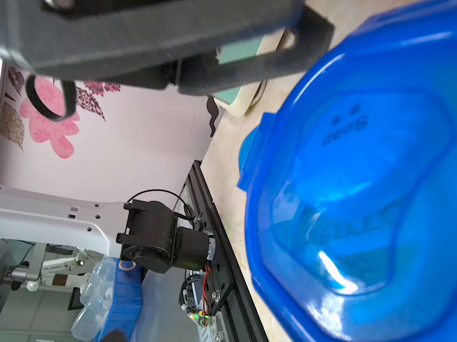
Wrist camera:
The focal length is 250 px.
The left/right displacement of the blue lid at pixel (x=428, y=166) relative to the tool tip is 37 millimeters to the right.
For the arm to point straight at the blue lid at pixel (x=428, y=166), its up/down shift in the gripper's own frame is 70 millimeters up.
